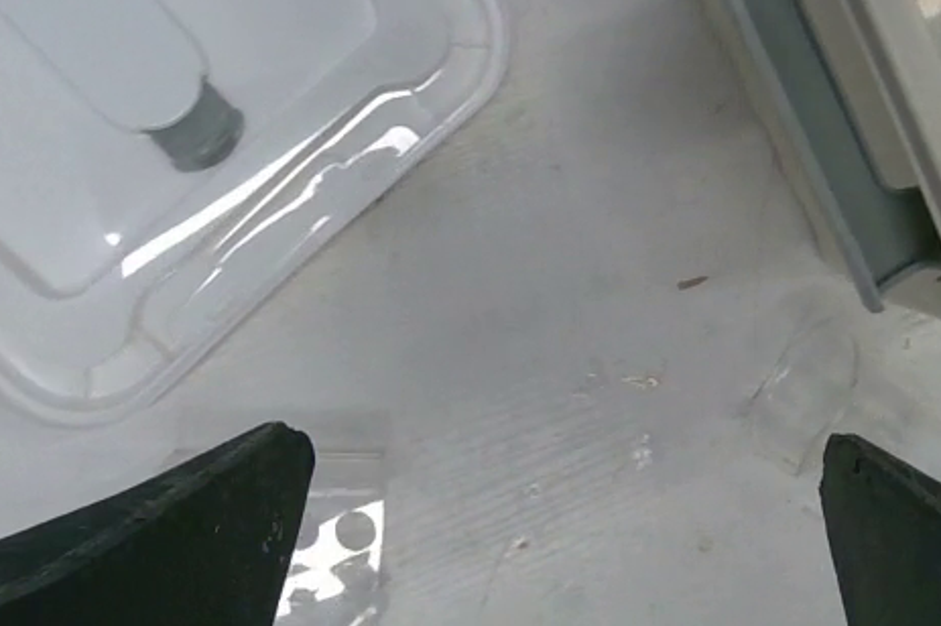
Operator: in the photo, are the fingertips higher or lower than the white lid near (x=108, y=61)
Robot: lower
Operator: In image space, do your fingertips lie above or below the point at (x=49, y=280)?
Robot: below
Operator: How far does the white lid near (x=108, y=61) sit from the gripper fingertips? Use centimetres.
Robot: 23.7cm
